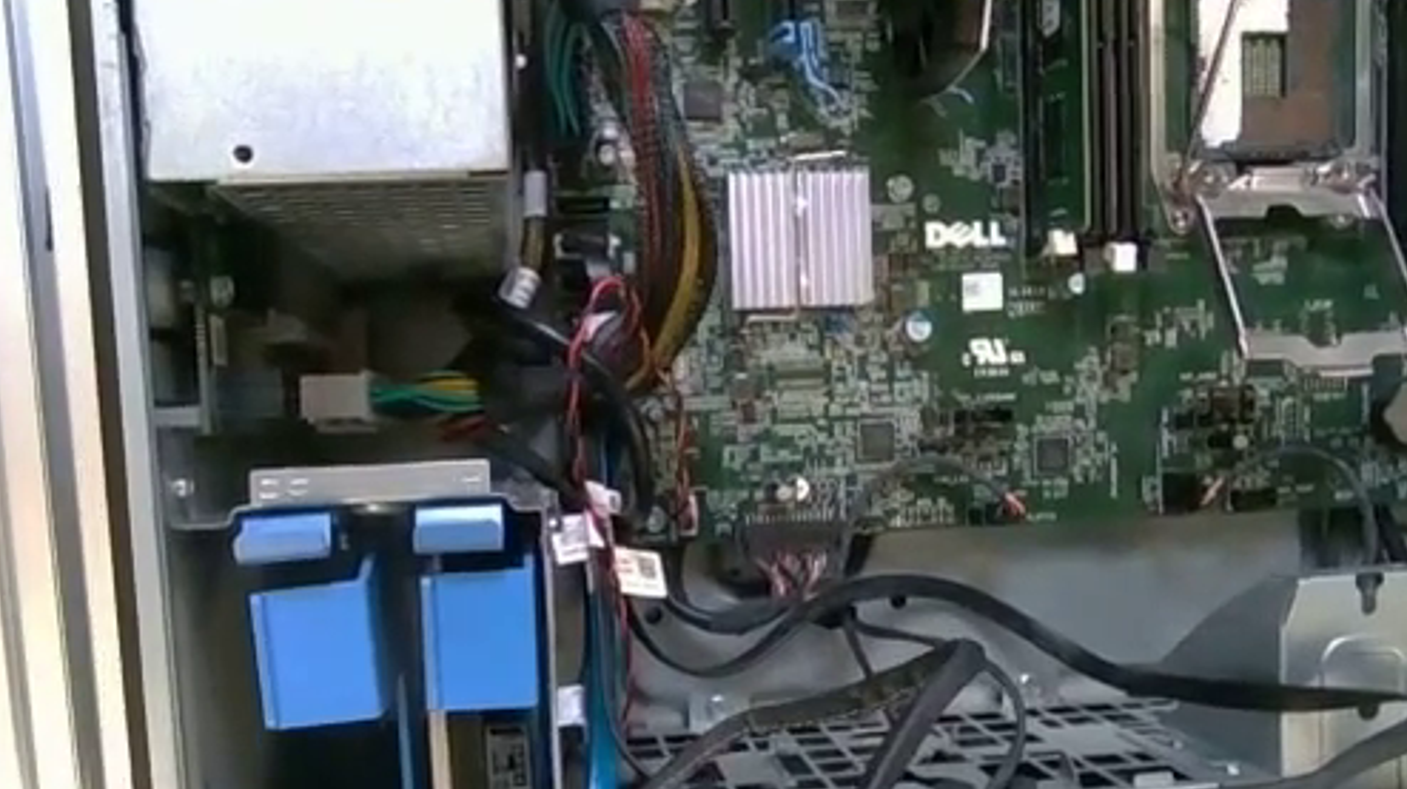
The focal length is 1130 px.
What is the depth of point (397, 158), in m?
0.195
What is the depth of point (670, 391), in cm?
34.4
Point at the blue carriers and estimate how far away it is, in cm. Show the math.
Position in the image: (360, 633)
Edges: (298, 513), (327, 724)
Apparent size = sqrt((327 - 298)^2 + (724 - 513)^2) = 213 px
Actual size: about 4.0 cm
Distance from the camera = focal length * actual size / apparent size = 1130 * 4.0 / 213 = 21.2 cm
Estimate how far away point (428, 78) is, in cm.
19.4
